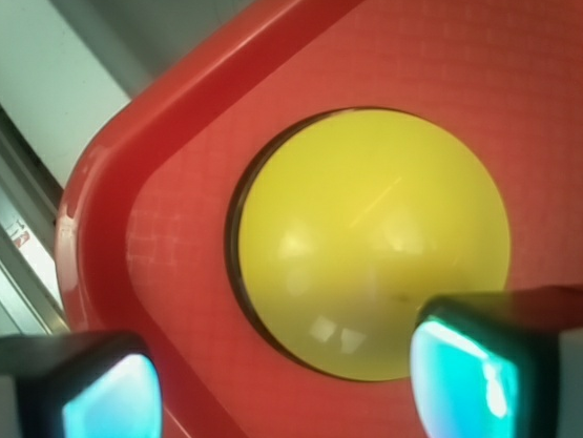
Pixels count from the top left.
3D distance between point 462,11 and the yellow button seen at 375,238 (metres) = 0.100
point 30,326 / point 131,238 distance (metres) = 0.044
distance point 478,33 to point 366,224 (metres) = 0.094
the yellow button seen at 375,238/point 462,11 farther from lens = point 462,11
real distance point 187,289 to point 140,295 (metres) = 0.016
farther one between point 478,33 and point 366,224 = point 478,33
camera range to point 140,295 (metres) = 0.117
